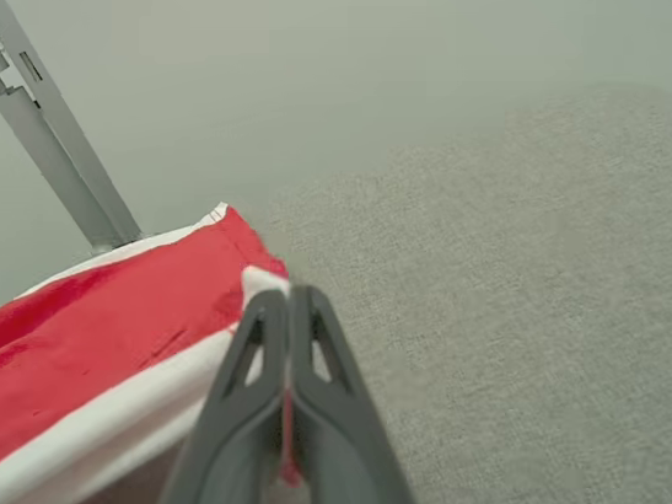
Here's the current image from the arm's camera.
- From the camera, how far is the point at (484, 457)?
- 23.8 centimeters
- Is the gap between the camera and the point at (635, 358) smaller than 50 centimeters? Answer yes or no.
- Yes
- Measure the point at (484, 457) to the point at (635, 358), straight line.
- 7.4 centimeters
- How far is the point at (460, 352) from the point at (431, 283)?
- 5.1 centimeters
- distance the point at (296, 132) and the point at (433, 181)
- 39.3 centimeters
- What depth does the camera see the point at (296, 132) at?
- 76.8 centimeters
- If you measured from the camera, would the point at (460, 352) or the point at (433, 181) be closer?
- The point at (460, 352)
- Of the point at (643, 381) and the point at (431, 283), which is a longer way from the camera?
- The point at (431, 283)
